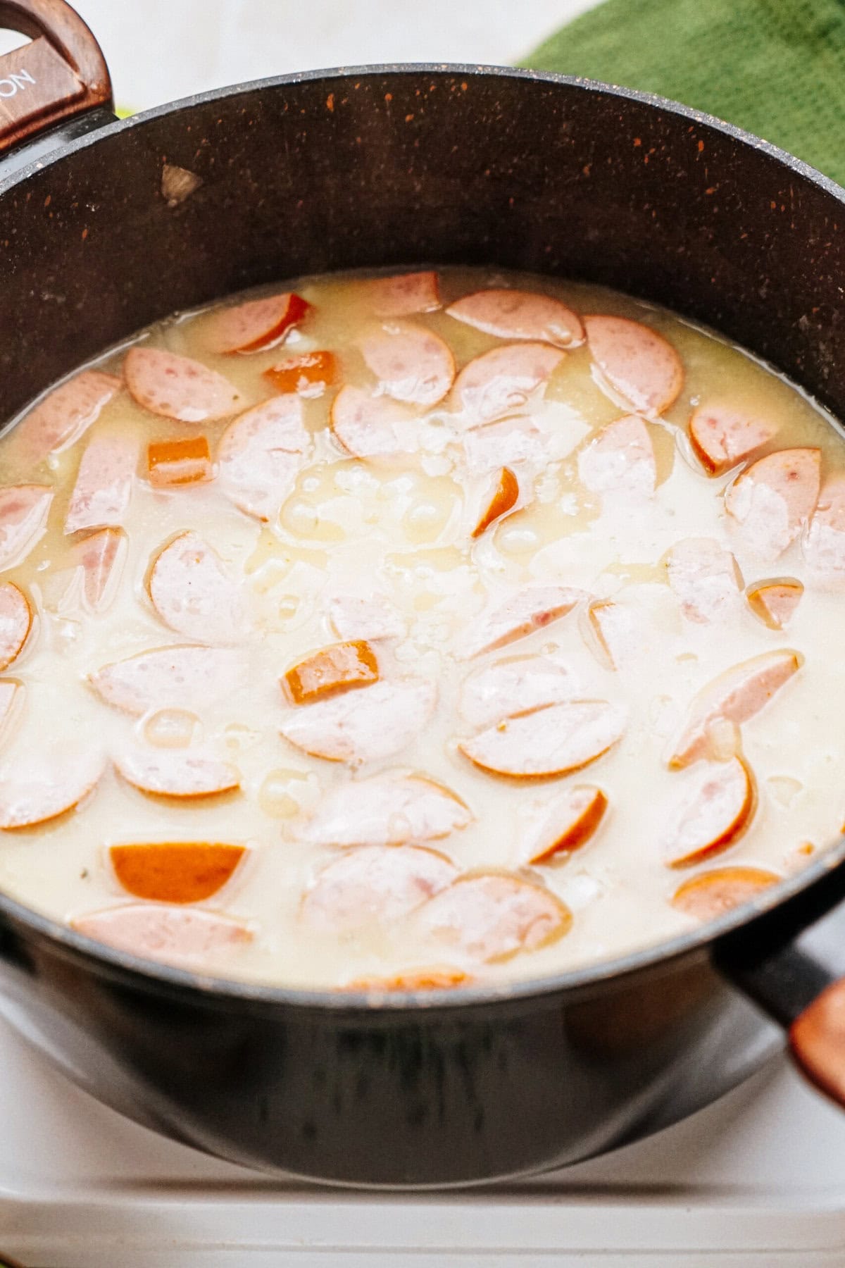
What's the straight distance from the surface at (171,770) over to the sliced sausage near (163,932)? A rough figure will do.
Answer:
5cm.
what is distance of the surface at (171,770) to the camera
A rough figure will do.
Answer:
53cm.
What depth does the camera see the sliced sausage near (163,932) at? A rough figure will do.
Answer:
49cm.
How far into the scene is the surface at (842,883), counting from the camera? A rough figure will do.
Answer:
43cm.
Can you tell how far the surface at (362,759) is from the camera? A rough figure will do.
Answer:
53cm.
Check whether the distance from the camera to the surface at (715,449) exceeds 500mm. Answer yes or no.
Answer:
Yes.
